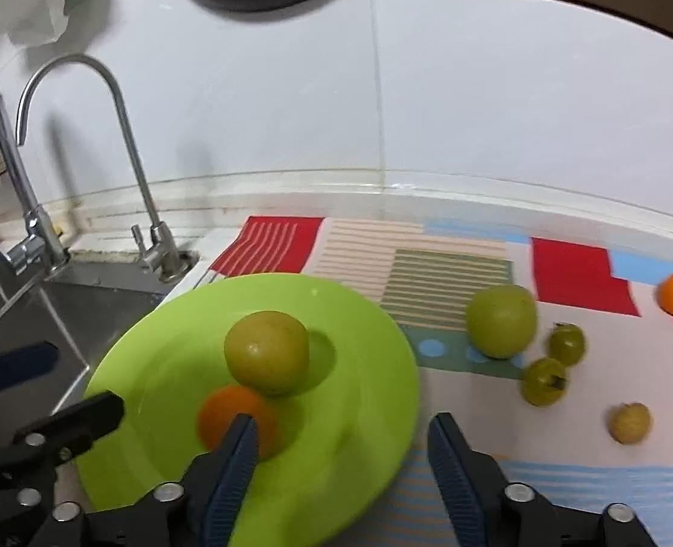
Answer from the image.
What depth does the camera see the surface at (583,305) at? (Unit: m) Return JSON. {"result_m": 0.261}
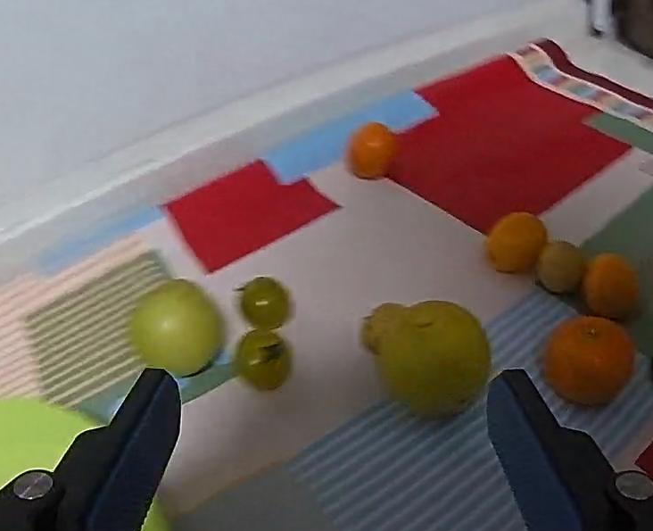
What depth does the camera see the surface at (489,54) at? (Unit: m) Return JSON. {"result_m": 0.519}
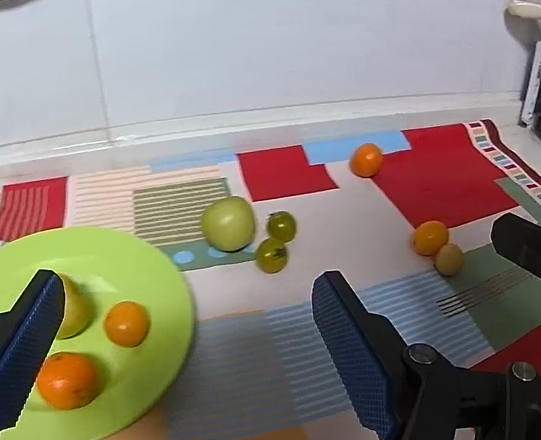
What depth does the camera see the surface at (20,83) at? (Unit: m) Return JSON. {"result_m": 0.355}
